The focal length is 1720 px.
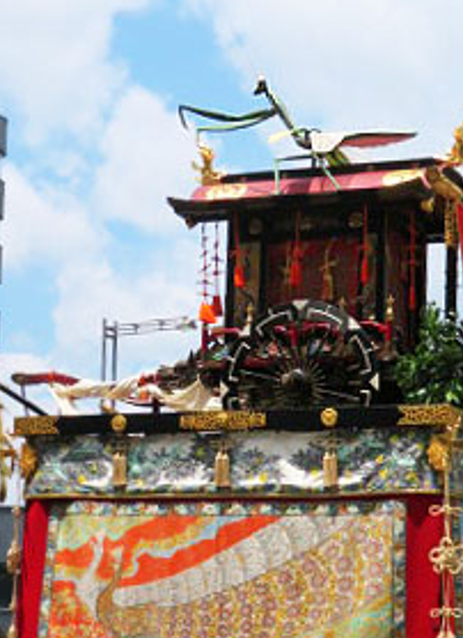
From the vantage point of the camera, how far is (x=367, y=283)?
14.0 metres

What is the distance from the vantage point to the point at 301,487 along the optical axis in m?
12.3

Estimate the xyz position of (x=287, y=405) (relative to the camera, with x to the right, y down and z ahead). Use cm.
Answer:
(43, 66, 1323)

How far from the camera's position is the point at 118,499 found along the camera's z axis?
42.6ft

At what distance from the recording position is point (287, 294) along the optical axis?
14.4 m

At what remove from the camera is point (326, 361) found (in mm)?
13266

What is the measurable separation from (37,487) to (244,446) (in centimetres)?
182

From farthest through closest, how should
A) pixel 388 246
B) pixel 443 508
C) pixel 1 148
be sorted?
pixel 1 148 > pixel 388 246 > pixel 443 508

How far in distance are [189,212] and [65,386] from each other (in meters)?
1.88

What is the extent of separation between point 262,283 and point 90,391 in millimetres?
1728

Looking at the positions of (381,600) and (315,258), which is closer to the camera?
(381,600)

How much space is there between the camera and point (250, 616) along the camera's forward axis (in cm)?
1220

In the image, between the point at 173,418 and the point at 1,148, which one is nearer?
the point at 173,418

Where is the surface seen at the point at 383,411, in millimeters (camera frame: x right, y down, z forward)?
(1082, 657, 12148)

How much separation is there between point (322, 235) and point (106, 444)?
8.76ft

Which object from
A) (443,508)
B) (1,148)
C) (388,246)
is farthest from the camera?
(1,148)

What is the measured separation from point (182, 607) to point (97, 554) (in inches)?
34.2

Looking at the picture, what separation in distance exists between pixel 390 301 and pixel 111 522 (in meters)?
2.90

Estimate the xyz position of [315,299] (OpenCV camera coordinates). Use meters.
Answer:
(0.68, -0.16, 14.00)

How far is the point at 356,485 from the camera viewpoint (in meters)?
12.1

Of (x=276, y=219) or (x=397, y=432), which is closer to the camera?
(x=397, y=432)

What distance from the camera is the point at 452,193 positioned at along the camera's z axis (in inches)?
521

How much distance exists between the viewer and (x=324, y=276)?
46.8ft
